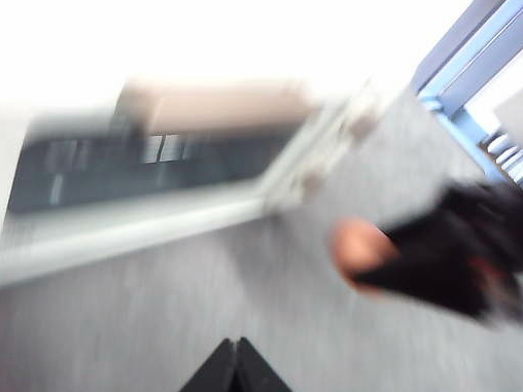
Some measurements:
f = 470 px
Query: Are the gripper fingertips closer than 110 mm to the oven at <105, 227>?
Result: No
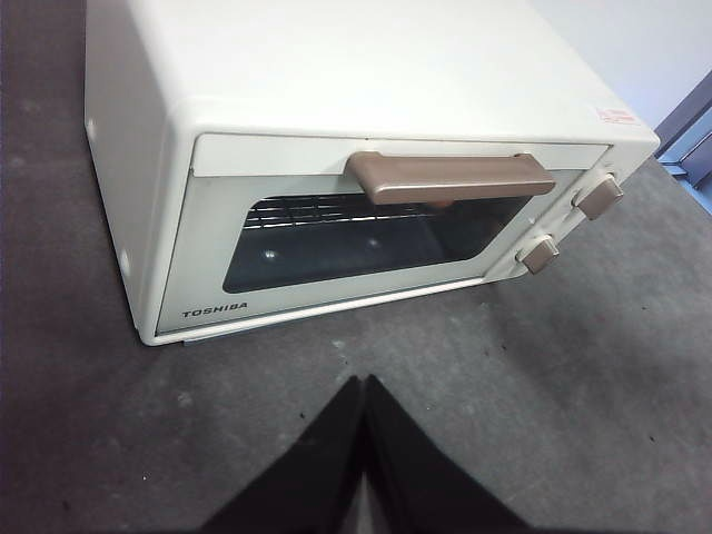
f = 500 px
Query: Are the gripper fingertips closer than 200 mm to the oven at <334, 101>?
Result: Yes
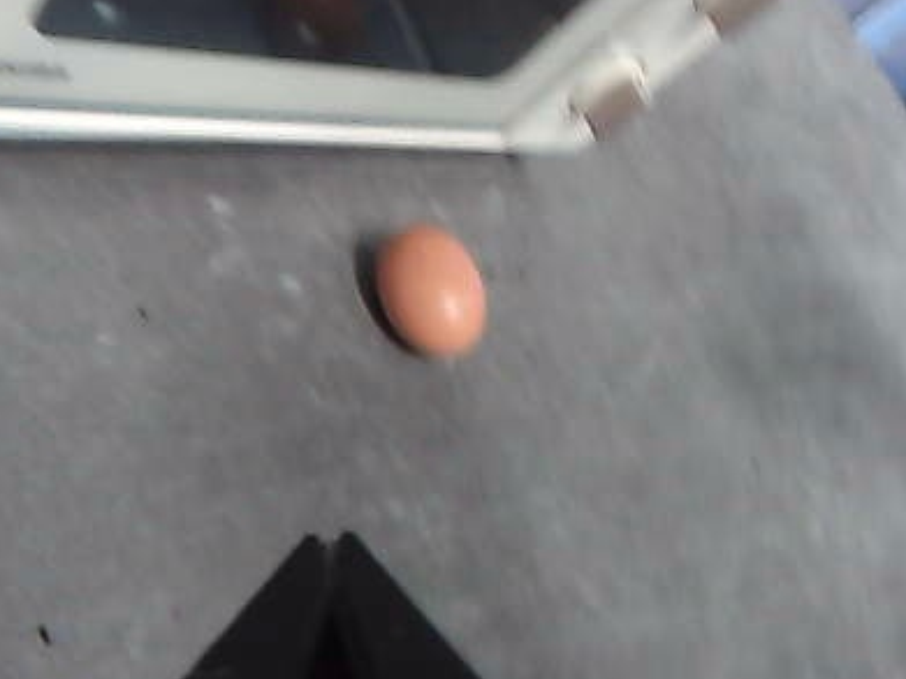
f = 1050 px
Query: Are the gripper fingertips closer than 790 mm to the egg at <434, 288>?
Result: Yes
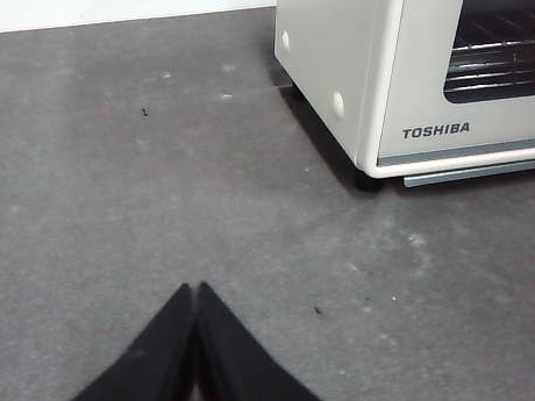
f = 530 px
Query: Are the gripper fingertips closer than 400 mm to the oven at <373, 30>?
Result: Yes
